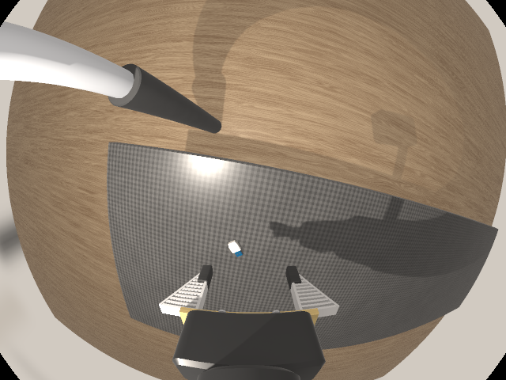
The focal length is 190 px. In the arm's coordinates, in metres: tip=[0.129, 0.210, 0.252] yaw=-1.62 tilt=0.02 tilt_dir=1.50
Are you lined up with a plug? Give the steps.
Plug: at (235, 248)
Spot straight below the gripper: (252, 210)
Offset right in the image ≈ -0.031 m
Offset up in the image ≈ -0.072 m
Image right, in the arm's axes = (cos(yaw), sin(yaw)) = (cos(-1.62), sin(-1.62)) = (-0.049, -0.999)
Image up, in the arm's axes = (-sin(yaw), cos(yaw)) = (0.999, -0.049)
Move = offset right × image right + offset up × image up = -0.031 × (-0.049, -0.999) + (-0.072) × (0.999, -0.049) = (-0.070, 0.034) m
Target = tip + move = (0.129, 0.210) + (-0.070, 0.034) = (0.059, 0.244) m
Distance to move = √((-0.070)² + 0.034²) = 0.078 m
Lined up (within 0.02 m)? 0.078 ≥ 0.02, so no
